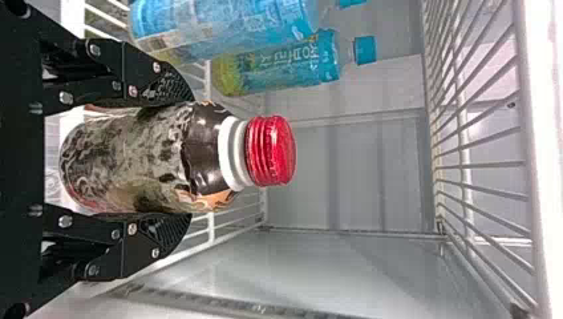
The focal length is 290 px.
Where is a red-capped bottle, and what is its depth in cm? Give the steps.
Position in the image: (113, 162)
Endpoints: (177, 103), (177, 212)
Size in the image = 212 − 103 = 109 px
Actual size ≈ 5.5 cm
Distance from the camera = focal length × actual size ÷ size in the image = 290 × 5.5 ÷ 109 = 14.6 cm
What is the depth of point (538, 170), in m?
0.115
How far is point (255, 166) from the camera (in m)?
0.129
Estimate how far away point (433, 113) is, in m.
0.420
